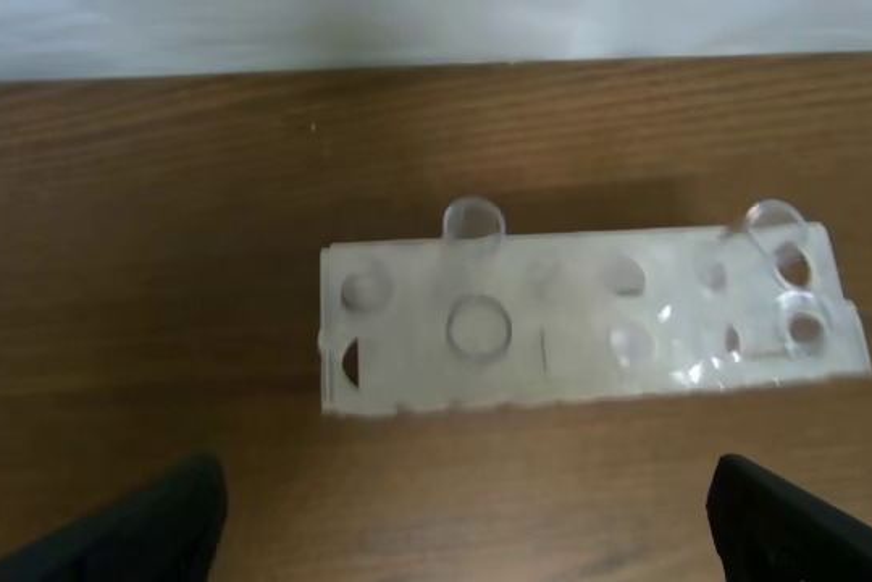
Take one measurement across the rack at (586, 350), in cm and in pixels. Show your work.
Actual span ≈ 18.3 cm
Opposite edges: (319, 313), (838, 276)
Apparent span = √((838 - 319)² + (313 - 276)²) = 520 px
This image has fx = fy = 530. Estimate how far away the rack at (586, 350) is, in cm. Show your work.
Depth = focal length × actual span / apparent span = 530 × 18.3 / 520 = 18.7 cm
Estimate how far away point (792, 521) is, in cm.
7.1
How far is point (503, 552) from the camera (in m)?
0.239
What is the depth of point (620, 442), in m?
0.255
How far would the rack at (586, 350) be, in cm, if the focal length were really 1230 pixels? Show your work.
Depth = focal length × actual span / apparent span = 1230 × 18.3 / 520 = 43.3 cm
